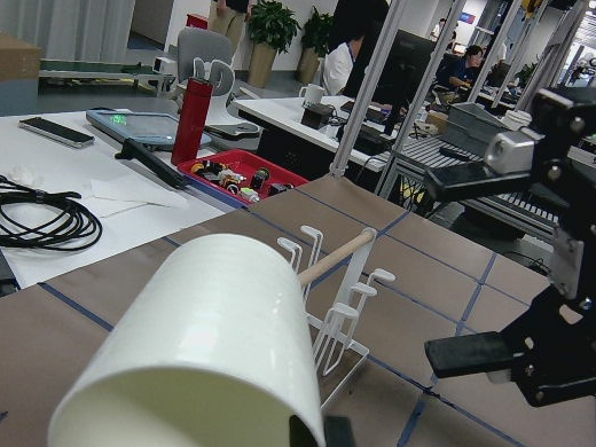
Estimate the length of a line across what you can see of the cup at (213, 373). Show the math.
Real size ≈ 6.3 cm
Edges: (63, 399), (312, 357)
Size in pixels = √((312 - 63)² + (399 - 357)²) = 253 px
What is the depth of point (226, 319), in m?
0.133
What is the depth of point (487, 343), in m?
0.274
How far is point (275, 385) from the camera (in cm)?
12.2
